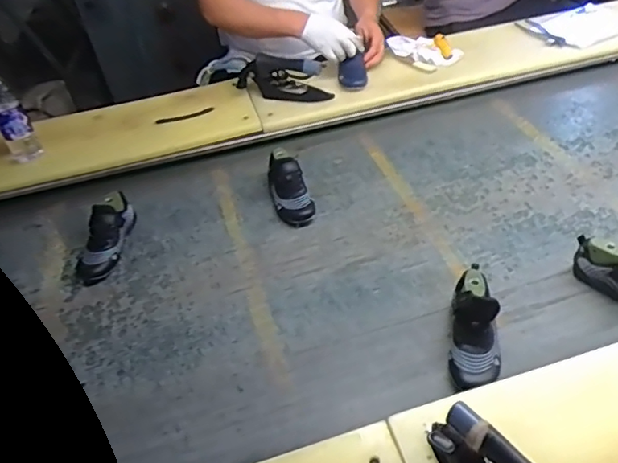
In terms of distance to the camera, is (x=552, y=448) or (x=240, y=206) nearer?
(x=552, y=448)

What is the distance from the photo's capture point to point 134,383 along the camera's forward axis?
844 millimetres

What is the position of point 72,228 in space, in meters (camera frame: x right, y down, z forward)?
(-0.512, -0.006, 1.191)

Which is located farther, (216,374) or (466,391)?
(216,374)

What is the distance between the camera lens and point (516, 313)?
83.9 centimetres

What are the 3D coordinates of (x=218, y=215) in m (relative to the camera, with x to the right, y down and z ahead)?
(-0.182, -0.032, 1.097)

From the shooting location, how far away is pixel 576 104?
1.250 m

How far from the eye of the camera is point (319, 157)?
3.898 feet

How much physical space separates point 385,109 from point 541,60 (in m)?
0.448

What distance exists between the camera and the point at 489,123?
1217mm

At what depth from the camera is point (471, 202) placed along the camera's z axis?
3.383 feet

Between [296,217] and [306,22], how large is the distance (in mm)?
509

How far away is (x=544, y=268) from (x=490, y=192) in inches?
8.42

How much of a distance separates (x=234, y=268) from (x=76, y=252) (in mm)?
329

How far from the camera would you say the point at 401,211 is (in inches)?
40.81

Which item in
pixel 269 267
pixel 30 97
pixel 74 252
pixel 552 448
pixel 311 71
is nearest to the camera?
pixel 552 448

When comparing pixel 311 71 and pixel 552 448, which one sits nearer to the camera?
pixel 552 448

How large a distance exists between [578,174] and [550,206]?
0.119 metres

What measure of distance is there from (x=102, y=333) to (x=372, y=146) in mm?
672

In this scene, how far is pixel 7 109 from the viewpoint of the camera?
1.154 metres

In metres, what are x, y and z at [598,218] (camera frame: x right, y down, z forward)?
(0.537, -0.025, 0.970)

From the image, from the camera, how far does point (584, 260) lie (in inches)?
33.36

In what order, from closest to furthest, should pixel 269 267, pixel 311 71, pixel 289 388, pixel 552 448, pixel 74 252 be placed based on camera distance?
pixel 552 448, pixel 289 388, pixel 269 267, pixel 74 252, pixel 311 71
